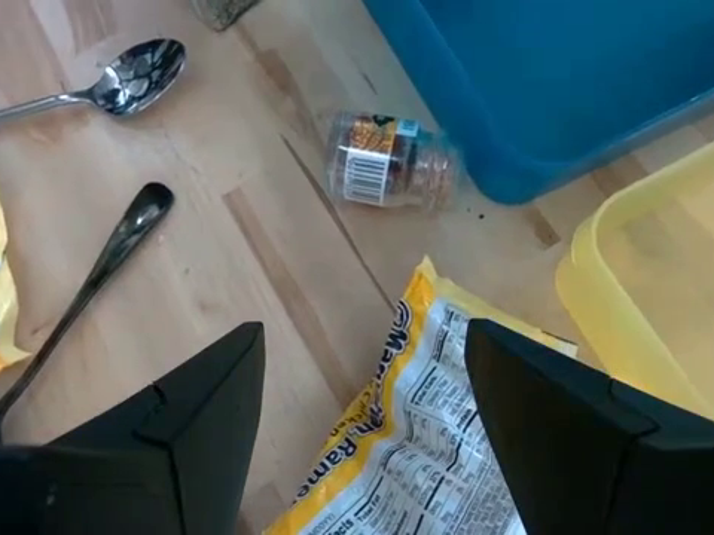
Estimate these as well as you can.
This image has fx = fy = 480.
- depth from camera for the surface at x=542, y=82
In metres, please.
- about 0.257 m
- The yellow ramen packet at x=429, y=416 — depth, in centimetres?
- about 17.6 cm
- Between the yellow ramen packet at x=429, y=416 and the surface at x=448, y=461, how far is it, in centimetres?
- about 1.6 cm
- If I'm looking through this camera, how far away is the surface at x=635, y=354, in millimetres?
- about 182 mm
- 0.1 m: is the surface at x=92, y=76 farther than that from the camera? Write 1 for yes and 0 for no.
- 1
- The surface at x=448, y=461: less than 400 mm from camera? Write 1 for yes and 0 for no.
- 1
